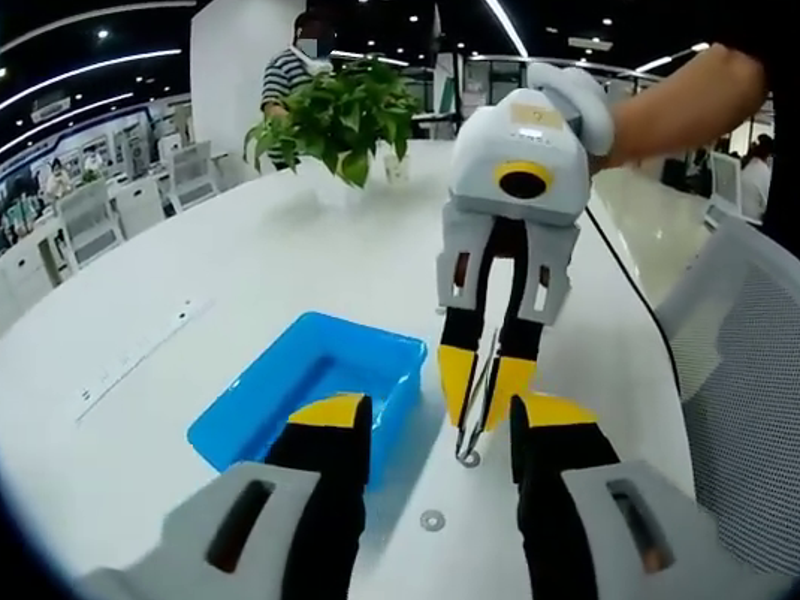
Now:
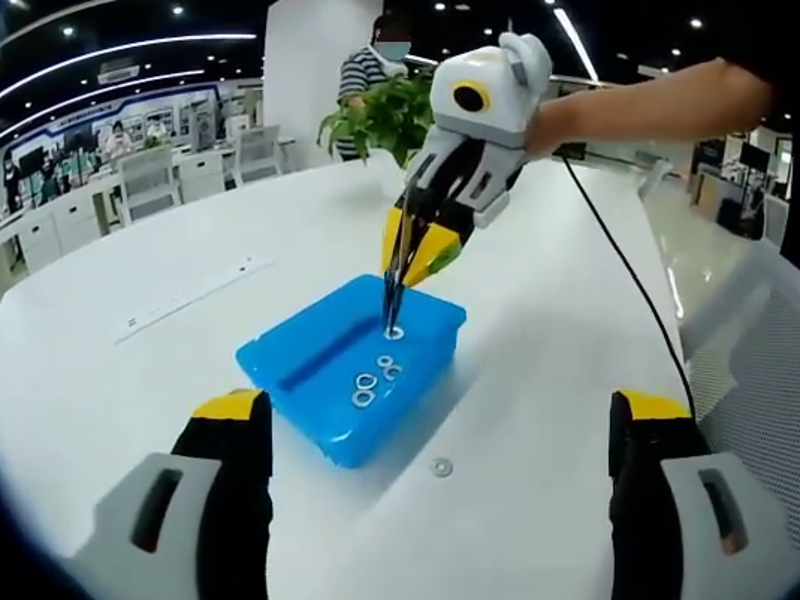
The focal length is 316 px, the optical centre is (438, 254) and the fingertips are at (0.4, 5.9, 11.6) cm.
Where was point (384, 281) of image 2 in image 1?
[330, 318]
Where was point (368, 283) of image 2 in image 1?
[314, 322]
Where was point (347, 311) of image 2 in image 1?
[296, 359]
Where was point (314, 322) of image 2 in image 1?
[263, 378]
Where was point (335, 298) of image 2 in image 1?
[282, 345]
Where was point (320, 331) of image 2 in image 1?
[271, 387]
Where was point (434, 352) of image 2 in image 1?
[399, 393]
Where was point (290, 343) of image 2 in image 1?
[241, 407]
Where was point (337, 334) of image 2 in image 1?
[288, 386]
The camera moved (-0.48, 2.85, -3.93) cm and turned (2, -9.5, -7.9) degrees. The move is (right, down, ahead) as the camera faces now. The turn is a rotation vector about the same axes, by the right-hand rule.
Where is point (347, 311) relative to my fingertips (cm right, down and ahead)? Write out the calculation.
Same point in image 1: (296, 359)
Lens distortion: too large to triangulate
Depth by eye ≈ 30.5 cm
Right of the camera ≈ -9.1 cm
Down from the camera ≈ 5.8 cm
From the fingertips = (right, down, depth) - fingertips = (-9.1, 5.8, 30.5) - (0.4, 5.9, 11.6) = (-9.5, -0.1, 18.9) cm
Between the fingers? no
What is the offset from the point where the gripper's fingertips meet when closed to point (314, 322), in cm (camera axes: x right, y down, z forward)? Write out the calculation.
Same point in image 1: (263, 378)
Lens distortion: too large to triangulate
Depth by eye ≈ 27.0 cm
Right of the camera ≈ -11.3 cm
Down from the camera ≈ 6.2 cm
From the fingertips = (right, down, depth) - fingertips = (-11.3, 6.2, 27.0) - (0.4, 5.9, 11.6) = (-11.7, 0.3, 15.4) cm
Between the fingers? no
